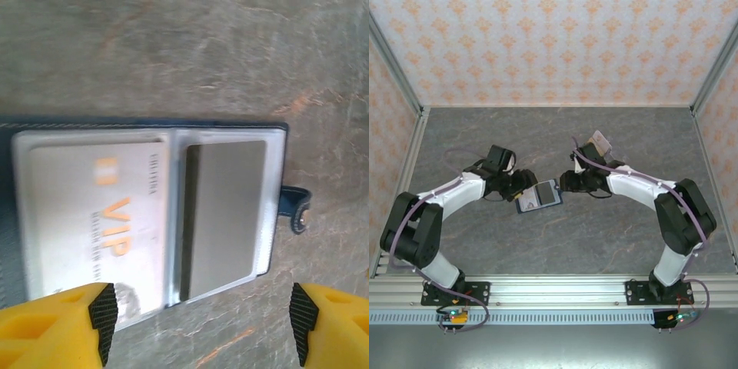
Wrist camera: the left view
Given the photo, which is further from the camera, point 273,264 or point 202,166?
point 273,264

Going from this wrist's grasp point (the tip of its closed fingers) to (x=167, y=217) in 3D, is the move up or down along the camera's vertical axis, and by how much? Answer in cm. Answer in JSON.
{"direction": "up", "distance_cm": 1.9}

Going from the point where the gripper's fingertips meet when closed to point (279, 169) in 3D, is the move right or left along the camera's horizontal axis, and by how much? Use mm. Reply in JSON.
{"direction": "right", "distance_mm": 52}

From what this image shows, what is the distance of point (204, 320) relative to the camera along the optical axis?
0.637 feet

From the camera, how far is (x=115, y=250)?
13.4 centimetres

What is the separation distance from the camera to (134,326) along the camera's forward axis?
0.164m

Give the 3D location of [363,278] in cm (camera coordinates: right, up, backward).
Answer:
(19.8, -10.3, -32.1)

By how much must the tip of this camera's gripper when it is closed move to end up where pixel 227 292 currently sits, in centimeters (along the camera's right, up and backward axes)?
(2.3, -3.7, -10.6)

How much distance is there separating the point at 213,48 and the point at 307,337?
127mm

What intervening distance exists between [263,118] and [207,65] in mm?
50

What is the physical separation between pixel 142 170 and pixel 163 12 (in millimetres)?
67

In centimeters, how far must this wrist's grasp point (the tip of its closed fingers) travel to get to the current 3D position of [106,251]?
5.5

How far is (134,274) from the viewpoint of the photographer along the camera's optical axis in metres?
0.143

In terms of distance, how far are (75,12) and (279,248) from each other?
0.188 m

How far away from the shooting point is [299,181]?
21.1cm

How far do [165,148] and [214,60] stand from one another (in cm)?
5.1

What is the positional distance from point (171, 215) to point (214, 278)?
0.173 ft

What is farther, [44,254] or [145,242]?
[145,242]

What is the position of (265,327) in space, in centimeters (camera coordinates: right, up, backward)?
(6.5, -11.4, -23.7)

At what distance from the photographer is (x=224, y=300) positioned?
0.199 m

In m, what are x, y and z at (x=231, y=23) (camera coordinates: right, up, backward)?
(0.023, 0.079, -0.147)

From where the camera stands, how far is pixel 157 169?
5.36 inches

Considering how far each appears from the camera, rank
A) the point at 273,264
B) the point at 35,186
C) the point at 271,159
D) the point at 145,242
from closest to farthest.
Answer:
1. the point at 35,186
2. the point at 145,242
3. the point at 271,159
4. the point at 273,264

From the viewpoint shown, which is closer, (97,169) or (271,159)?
(97,169)

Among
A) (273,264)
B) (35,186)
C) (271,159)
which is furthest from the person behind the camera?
(273,264)

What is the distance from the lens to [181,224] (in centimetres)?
15.0

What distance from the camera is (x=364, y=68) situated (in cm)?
21.9
